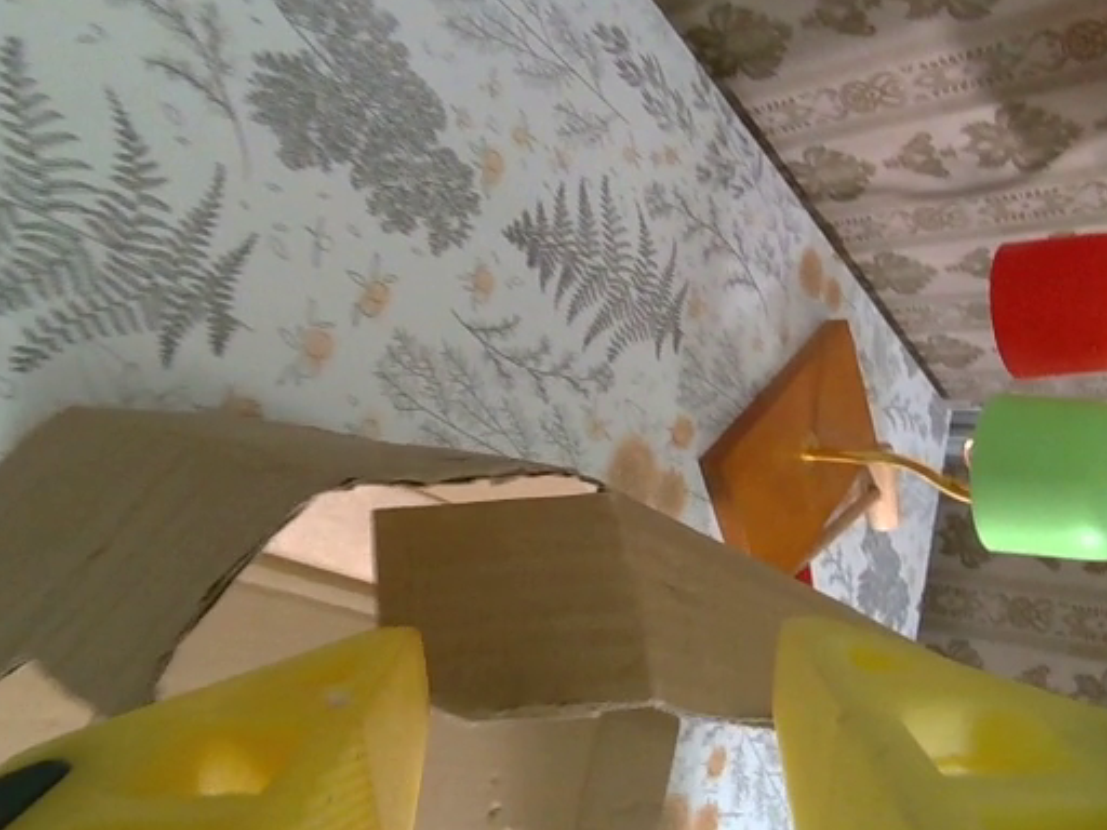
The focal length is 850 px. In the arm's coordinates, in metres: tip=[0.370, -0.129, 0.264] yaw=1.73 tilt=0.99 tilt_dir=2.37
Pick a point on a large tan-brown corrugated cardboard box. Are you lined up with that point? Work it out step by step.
Large tan-brown corrugated cardboard box: pixel (552, 679)
Where the gripper would land if lowered straight down: (207, 573)
Error right in the image: about 0.036 m
Error up in the image: about -0.018 m
Image right, in the arm's axes = (cos(yaw), sin(yaw)) = (cos(1.73), sin(1.73)) = (-0.159, 0.987)
Image up, in the arm's axes = (-sin(yaw), cos(yaw)) = (-0.987, -0.159)
Move = error right * image right + error up * image up = 0.036 * (-0.159, 0.987) + (-0.018) * (-0.987, -0.159) = (0.012, 0.038) m
Target = tip + move = (0.370, -0.129) + (0.012, 0.038) = (0.382, -0.091) m
Length of the move = sqrt(0.012^2 + 0.038^2) = 0.040 m
Lined up (within 0.02 m)? 0.040 >= 0.02, so no
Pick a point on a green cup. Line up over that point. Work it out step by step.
Green cup: pixel (1077, 478)
Where the gripper would land if lowered straight down: (207, 573)
Error right in the image: about 0.375 m
Error up in the image: about -0.005 m (measured parallel to the ground, though from here the point appears above the landing spot)
Image right, in the arm's axes = (cos(yaw), sin(yaw)) = (cos(1.73), sin(1.73)) = (-0.159, 0.987)
Image up, in the arm's axes = (-sin(yaw), cos(yaw)) = (-0.987, -0.159)
Move = error right * image right + error up * image up = 0.375 * (-0.159, 0.987) + (-0.005) * (-0.987, -0.159) = (-0.055, 0.371) m
Target = tip + move = (0.370, -0.129) + (-0.055, 0.371) = (0.315, 0.242) m
Length of the move = sqrt((-0.055)^2 + 0.371^2) = 0.375 m
Lined up before moving (within 0.02 m)? 0.375 >= 0.02, so no
